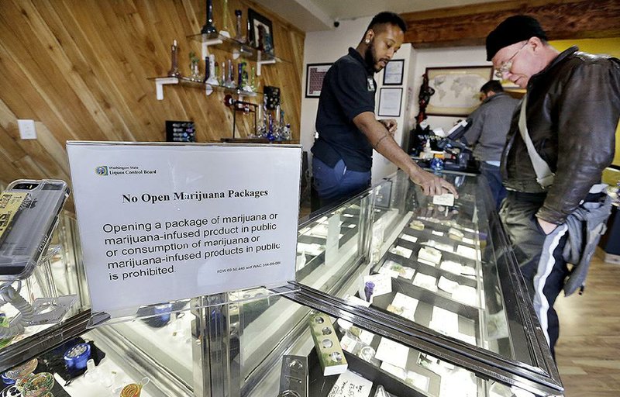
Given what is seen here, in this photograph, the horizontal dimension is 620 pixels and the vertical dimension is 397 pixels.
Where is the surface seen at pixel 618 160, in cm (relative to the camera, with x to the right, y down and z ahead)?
(378, -47, 349)

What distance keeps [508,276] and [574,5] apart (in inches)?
143

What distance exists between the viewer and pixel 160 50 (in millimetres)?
2369

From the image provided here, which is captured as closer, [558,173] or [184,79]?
[558,173]

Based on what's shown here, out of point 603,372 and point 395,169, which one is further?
point 395,169

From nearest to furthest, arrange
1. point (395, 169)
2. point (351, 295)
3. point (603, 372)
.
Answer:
point (351, 295)
point (603, 372)
point (395, 169)

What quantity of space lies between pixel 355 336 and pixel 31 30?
93.8 inches

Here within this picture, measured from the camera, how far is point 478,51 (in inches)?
143

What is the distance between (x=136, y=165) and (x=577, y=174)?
4.40ft

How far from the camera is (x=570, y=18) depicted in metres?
2.86

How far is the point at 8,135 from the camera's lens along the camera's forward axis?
166cm

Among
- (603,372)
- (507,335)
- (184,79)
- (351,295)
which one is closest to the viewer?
(507,335)

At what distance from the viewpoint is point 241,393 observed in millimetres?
560

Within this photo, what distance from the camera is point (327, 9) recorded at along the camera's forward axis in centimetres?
354

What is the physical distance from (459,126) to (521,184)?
2.01m

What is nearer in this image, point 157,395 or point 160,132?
point 157,395

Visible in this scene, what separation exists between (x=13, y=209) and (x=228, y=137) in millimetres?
2928

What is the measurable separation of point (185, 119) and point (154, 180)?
8.53ft

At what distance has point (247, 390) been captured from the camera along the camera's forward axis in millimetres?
572

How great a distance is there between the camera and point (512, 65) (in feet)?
4.12

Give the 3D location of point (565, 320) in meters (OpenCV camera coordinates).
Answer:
(1.71, 0.82, 1.91)

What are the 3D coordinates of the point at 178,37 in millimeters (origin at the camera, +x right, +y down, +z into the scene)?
(-1143, -1400, 2486)

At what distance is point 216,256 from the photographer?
1.35ft
